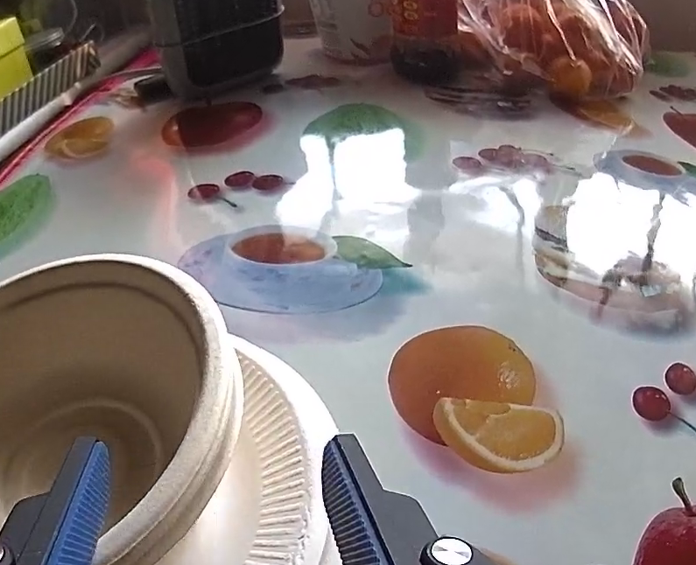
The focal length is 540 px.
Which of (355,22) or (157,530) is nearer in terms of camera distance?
(157,530)

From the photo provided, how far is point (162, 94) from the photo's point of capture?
1.514 ft

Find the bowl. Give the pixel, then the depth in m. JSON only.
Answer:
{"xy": [55, 398], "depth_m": 0.176}

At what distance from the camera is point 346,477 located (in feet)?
0.34

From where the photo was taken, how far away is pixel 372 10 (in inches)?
17.98

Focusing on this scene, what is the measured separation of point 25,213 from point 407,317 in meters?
0.28

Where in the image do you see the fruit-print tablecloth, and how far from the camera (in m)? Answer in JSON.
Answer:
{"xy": [607, 258], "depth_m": 0.281}

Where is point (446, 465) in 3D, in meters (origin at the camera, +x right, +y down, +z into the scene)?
(0.040, 0.069, 0.197)

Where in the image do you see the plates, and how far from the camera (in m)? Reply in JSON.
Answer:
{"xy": [256, 555], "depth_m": 0.143}

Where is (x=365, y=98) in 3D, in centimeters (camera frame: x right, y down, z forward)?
(2.0, -15.2, 43.2)

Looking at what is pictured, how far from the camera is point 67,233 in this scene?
0.31 meters

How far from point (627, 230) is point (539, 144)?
0.340 feet

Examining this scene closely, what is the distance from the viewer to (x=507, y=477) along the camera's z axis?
193 mm

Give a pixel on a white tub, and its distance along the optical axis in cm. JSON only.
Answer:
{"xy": [344, 9], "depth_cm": 45.9}

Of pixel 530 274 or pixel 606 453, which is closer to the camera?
pixel 606 453

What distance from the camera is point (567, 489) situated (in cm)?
18.7

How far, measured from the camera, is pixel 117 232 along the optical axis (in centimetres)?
31.3

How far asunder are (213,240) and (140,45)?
52.9 cm

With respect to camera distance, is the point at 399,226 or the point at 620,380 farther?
the point at 399,226

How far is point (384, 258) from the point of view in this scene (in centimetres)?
28.5

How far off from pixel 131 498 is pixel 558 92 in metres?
0.45

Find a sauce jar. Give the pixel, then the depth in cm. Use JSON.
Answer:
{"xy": [423, 0], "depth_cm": 40.7}

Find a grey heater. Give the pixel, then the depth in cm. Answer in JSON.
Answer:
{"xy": [217, 13], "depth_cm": 39.9}
